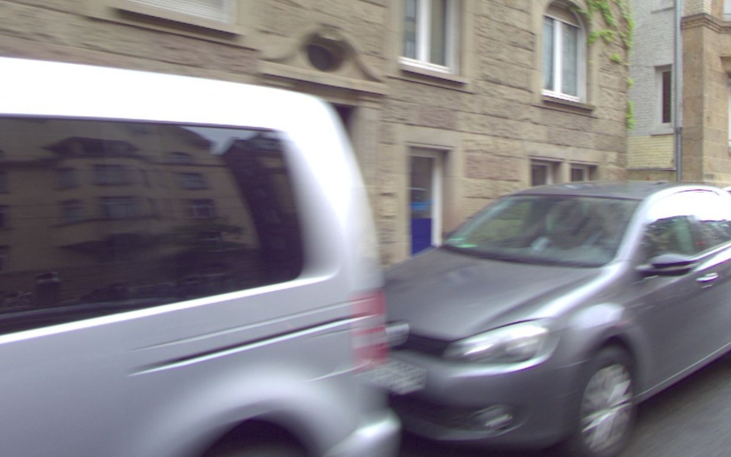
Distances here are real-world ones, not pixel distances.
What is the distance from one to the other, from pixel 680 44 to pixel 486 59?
8765 millimetres

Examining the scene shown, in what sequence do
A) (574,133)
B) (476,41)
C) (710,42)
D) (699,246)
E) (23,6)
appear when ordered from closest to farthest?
(699,246)
(23,6)
(476,41)
(574,133)
(710,42)

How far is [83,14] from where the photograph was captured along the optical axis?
5.79m

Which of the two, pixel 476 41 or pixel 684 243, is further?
pixel 476 41

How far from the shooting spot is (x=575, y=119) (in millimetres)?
10924

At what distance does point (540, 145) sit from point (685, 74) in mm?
7471

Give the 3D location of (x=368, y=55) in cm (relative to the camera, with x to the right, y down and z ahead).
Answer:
(5, -224, 786)

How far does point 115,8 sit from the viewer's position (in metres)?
5.91

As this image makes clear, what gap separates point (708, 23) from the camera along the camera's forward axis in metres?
14.6

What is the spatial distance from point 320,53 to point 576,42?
19.8 feet

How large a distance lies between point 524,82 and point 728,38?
903cm

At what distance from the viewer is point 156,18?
6.15 m

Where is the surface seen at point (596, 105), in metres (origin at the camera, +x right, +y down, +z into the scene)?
(4.49, -2.28, 11.21)

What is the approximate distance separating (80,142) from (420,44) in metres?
7.70

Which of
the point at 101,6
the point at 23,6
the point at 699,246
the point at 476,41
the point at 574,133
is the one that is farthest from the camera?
the point at 574,133

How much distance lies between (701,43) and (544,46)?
697 cm

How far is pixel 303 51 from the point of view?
7571 millimetres

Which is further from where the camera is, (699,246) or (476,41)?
(476,41)

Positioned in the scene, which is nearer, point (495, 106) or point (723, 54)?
point (495, 106)

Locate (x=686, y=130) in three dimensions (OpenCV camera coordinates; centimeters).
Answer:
(840, -244, 1507)

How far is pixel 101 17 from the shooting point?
231 inches

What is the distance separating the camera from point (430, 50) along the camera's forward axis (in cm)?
1078

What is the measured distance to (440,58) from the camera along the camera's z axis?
9460 millimetres
